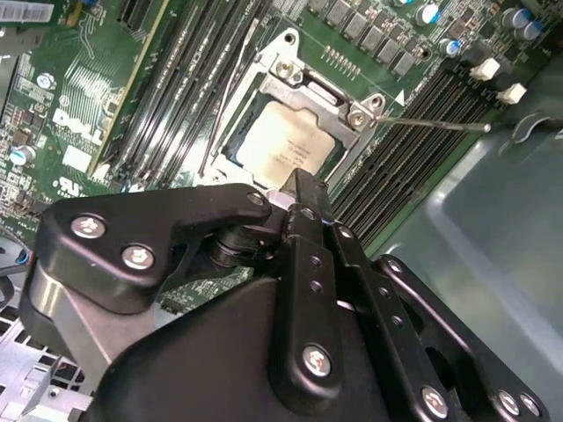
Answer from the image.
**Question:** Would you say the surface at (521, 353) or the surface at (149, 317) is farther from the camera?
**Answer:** the surface at (521, 353)

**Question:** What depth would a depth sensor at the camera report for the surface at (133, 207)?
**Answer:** approx. 8.1 centimetres

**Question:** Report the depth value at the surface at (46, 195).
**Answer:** approx. 20.8 centimetres

